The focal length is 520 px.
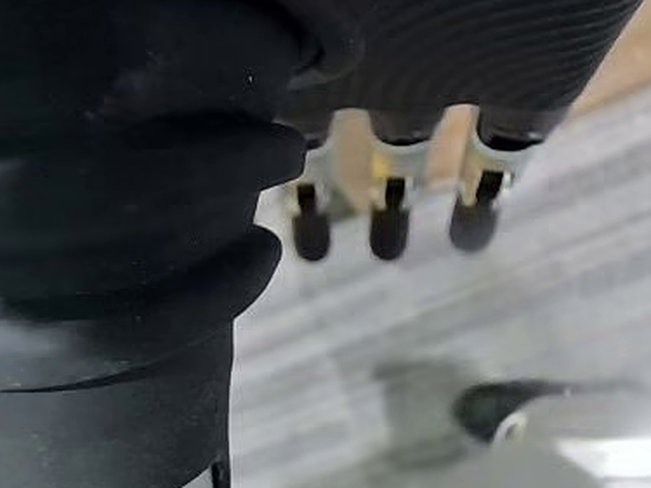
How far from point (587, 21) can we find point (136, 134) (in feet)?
0.26

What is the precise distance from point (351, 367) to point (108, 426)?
534mm

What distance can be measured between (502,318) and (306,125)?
0.49m

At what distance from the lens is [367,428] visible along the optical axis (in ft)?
1.86

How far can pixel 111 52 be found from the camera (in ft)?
0.17

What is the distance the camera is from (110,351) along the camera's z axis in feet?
0.20

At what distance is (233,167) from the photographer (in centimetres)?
6.7

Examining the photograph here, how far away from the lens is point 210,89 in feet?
0.21

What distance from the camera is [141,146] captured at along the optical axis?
0.06 metres

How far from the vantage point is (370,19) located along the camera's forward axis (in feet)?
0.28

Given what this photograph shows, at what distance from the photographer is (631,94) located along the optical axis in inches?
23.10

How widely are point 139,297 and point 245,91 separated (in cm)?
2.9

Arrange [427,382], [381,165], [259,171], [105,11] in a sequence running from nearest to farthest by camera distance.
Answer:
[105,11] < [259,171] < [381,165] < [427,382]

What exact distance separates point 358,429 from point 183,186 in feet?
1.82

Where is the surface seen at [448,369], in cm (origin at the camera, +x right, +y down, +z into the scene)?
(13.4, 13.6, 56.0)

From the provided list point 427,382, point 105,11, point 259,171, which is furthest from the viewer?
point 427,382

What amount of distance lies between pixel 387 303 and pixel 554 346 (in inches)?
7.06

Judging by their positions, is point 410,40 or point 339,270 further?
point 339,270

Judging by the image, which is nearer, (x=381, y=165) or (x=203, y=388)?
(x=203, y=388)

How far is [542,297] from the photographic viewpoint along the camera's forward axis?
0.56 m

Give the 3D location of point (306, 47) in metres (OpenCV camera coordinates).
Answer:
(-0.003, -0.027, 0.076)

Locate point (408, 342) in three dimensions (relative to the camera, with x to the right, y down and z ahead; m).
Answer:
(0.094, 0.111, 0.579)

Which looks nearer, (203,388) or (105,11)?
(105,11)
